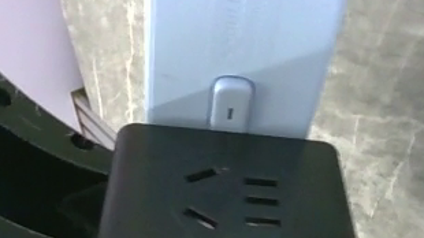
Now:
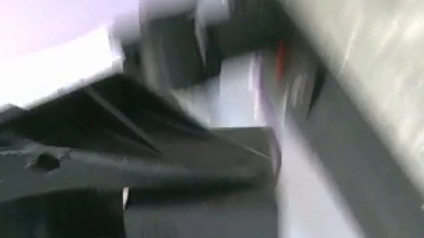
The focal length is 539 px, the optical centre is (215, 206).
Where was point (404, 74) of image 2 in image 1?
out of view
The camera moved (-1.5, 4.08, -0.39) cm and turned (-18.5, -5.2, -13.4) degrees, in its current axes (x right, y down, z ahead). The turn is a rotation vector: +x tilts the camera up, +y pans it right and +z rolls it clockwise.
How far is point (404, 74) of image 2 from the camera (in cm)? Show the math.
In image 1: out of view, so can't triangulate
Estimated depth ~ 35.4 cm
